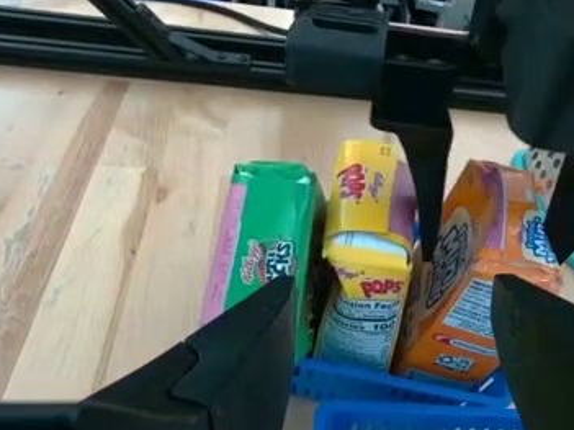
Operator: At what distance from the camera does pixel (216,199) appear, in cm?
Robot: Roughly 40.3 cm
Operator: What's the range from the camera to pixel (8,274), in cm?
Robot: Roughly 33.9 cm
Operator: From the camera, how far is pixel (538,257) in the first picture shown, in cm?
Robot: Roughly 20.4 cm
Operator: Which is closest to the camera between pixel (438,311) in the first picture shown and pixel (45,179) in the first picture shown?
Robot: Pixel (438,311) in the first picture shown
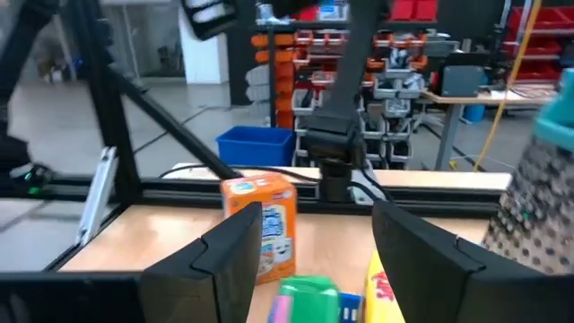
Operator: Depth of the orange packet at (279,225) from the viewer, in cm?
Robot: Roughly 32.4 cm
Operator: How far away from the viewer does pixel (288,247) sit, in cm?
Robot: Roughly 33.8 cm
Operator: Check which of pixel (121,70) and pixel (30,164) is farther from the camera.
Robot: Pixel (30,164)
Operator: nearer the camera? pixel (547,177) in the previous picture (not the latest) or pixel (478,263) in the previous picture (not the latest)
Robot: Pixel (478,263) in the previous picture (not the latest)
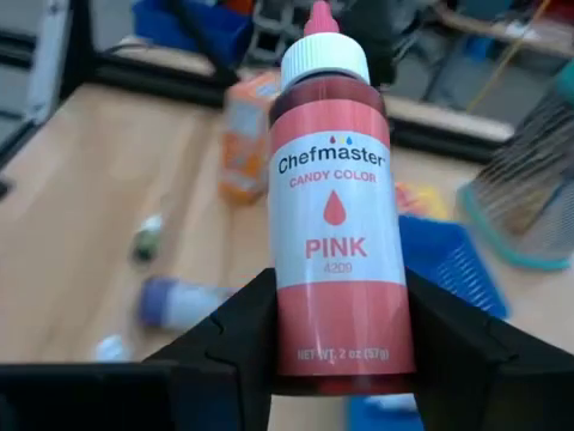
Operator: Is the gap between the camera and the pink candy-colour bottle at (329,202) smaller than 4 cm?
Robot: No
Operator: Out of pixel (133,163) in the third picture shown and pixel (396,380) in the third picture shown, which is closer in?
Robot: Pixel (396,380) in the third picture shown
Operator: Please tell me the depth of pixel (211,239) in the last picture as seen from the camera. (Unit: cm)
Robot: Roughly 37.2 cm
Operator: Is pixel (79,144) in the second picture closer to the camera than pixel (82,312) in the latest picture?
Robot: No
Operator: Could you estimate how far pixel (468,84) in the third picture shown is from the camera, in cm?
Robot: Roughly 335.4 cm
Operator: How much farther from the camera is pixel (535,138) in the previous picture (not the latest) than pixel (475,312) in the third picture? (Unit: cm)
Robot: 22.8 cm
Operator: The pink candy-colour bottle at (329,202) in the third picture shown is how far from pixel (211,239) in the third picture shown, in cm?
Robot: Roughly 29.8 cm
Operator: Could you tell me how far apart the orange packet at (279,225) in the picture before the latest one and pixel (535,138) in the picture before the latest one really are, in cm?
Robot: Roughly 28.9 cm
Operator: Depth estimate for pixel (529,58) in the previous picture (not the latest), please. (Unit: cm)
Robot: Roughly 397.3 cm
